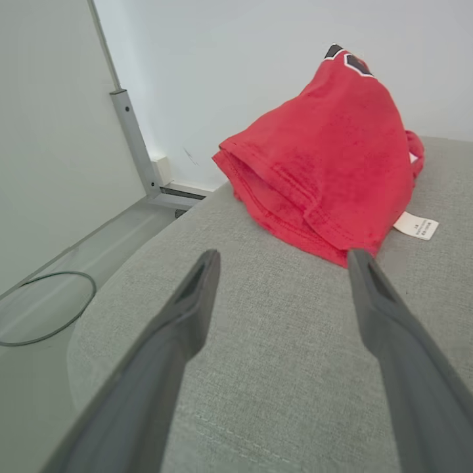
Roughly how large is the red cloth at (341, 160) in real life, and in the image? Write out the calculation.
True span ≈ 18.1 cm
Edges: (265, 227), (397, 112)
Span in the image = √((397 - 265)² + (227 - 112)²) = 175 px
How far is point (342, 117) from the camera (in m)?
0.297
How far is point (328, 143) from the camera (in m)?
0.289
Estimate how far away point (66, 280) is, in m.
0.824
